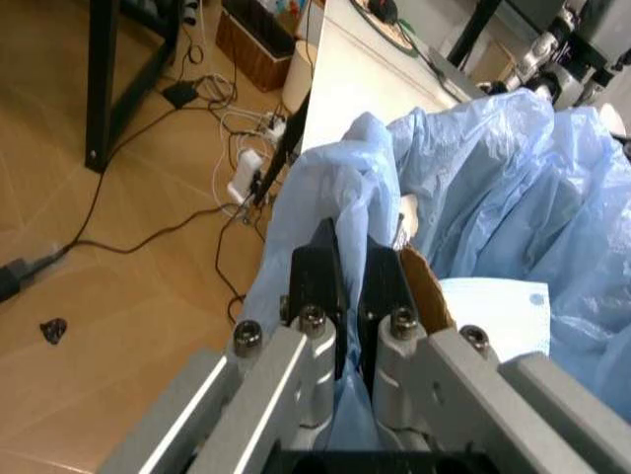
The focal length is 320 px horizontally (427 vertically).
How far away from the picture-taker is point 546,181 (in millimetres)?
194

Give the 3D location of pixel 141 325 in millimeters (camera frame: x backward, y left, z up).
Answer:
(-905, 500, -186)

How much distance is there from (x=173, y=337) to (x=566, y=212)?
0.964 meters

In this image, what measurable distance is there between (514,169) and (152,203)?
3.834 ft

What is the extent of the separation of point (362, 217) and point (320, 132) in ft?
0.769

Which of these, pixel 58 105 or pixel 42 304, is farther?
pixel 58 105

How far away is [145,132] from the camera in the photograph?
1268 mm

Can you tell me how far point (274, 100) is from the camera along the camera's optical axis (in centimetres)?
189.8

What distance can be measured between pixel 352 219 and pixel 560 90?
4.560ft

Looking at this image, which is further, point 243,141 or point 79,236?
point 243,141

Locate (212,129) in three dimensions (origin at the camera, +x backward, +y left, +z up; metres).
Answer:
(-1.486, 0.484, 0.384)

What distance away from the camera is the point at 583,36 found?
106.3cm

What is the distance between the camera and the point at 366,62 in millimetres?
544

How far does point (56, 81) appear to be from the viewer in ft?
3.864

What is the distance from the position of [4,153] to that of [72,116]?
0.240 m

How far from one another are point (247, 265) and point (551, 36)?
119.5cm

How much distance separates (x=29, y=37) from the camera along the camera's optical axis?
1.216 meters

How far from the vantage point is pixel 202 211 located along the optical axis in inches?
47.97

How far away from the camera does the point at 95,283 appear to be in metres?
0.897

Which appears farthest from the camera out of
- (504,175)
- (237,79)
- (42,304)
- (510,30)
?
(510,30)

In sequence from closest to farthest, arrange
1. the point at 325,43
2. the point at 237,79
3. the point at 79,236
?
1. the point at 325,43
2. the point at 79,236
3. the point at 237,79

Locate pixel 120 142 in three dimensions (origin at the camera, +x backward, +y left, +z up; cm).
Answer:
(-118.6, 73.5, 27.2)

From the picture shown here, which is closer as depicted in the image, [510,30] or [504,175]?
[504,175]
